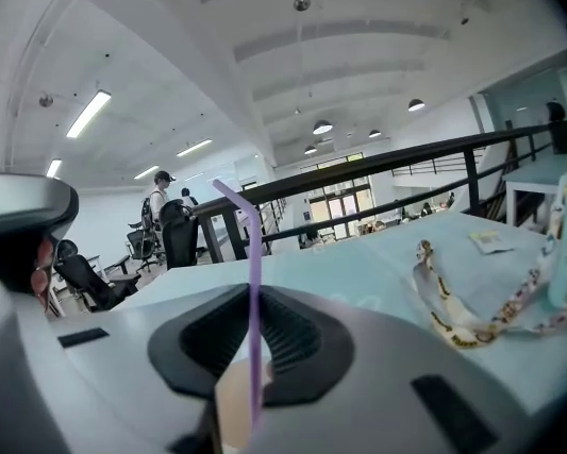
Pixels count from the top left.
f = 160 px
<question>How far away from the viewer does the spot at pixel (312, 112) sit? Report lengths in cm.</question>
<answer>~466.9 centimeters</answer>
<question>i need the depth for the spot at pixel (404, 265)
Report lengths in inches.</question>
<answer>~12.6 inches</answer>
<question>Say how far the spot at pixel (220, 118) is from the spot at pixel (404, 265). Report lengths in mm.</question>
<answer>~5268 millimeters</answer>
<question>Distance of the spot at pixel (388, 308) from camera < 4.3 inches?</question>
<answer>nope</answer>
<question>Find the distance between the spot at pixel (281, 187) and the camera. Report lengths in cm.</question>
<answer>~66.8 centimeters</answer>
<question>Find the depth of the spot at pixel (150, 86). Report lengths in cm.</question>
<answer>~167.8 centimeters</answer>
